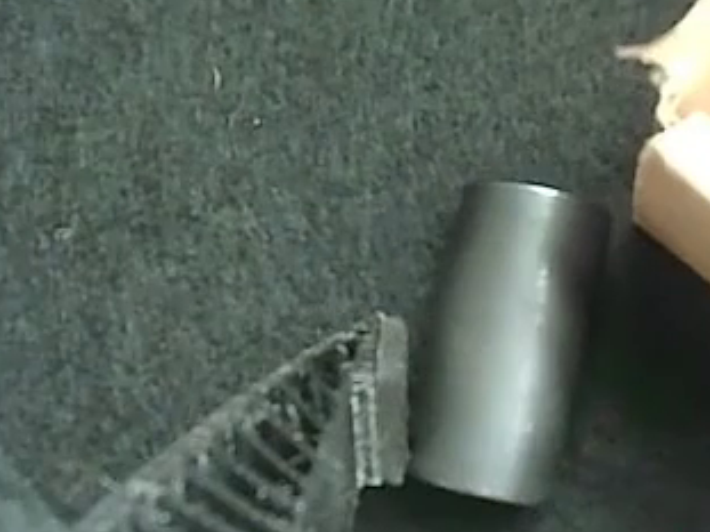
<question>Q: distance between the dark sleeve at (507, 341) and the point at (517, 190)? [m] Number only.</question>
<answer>0.018</answer>
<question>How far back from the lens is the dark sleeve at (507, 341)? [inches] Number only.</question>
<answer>4.8</answer>
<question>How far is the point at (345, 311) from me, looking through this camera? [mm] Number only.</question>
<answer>135</answer>
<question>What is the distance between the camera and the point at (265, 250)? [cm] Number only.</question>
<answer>13.8</answer>
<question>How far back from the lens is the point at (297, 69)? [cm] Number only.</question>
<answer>14.0</answer>
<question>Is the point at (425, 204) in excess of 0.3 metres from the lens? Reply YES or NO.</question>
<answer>NO</answer>
